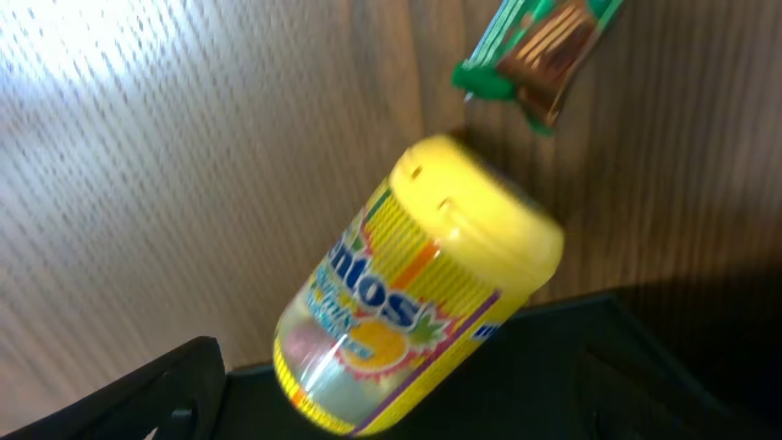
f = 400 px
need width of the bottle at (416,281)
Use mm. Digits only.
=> 52
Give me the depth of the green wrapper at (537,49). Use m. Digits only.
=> 0.113
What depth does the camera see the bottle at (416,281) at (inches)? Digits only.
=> 4.1
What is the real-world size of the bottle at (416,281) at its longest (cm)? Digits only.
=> 9.4
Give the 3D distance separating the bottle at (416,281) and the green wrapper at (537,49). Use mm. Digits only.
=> 74
